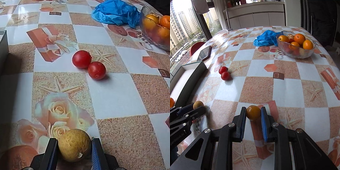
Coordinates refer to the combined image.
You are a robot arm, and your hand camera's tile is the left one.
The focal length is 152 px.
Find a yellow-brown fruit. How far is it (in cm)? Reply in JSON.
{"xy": [74, 145], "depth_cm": 10.7}
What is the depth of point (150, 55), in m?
0.240
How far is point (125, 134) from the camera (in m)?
0.146
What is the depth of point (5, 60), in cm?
18.1
